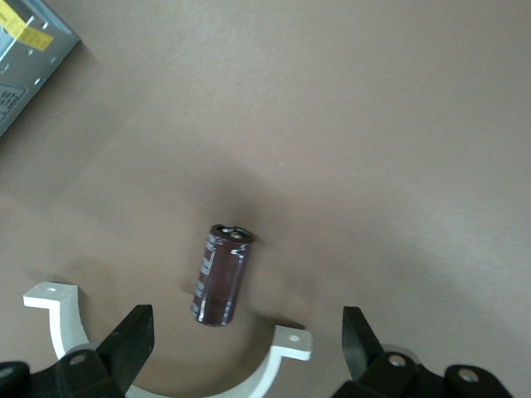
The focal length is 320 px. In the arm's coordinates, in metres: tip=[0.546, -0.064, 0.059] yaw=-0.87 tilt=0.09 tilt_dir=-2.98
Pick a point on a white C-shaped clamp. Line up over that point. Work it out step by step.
White C-shaped clamp: at (287, 348)
Where the gripper would land: (257, 274)
Offset right in the image: about 0.020 m
Offset up in the image: about -0.041 m
Image right, in the arm's axes = (cos(yaw), sin(yaw)) = (cos(-0.87), sin(-0.87)) = (0.645, -0.764)
Image up, in the arm's axes = (-sin(yaw), cos(yaw)) = (0.764, 0.645)
Move = offset right * image right + offset up * image up = 0.020 * (0.645, -0.764) + (-0.041) * (0.764, 0.645) = (-0.018, -0.042) m
Target = tip + move = (0.546, -0.064) + (-0.018, -0.042) = (0.528, -0.106) m
Length of the move = sqrt((-0.018)^2 + (-0.042)^2) = 0.046 m
Lined up before the move (within 0.02 m)? 0.046 >= 0.02, so no
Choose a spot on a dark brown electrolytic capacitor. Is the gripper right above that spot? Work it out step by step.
Dark brown electrolytic capacitor: at (221, 274)
Where the gripper would land: (257, 274)
Offset right in the image: about -0.020 m
Offset up in the image: about 0.010 m
Image right, in the arm's axes = (cos(yaw), sin(yaw)) = (cos(-0.87), sin(-0.87)) = (0.645, -0.764)
Image up, in the arm's axes = (-sin(yaw), cos(yaw)) = (0.764, 0.645)
Move = offset right * image right + offset up * image up = -0.020 * (0.645, -0.764) + 0.010 * (0.764, 0.645) = (-0.005, 0.022) m
Target = tip + move = (0.546, -0.064) + (-0.005, 0.022) = (0.541, -0.042) m
Length of the move = sqrt((-0.005)^2 + 0.022^2) = 0.023 m
Lined up (within 0.02 m)? 0.023 >= 0.02, so no
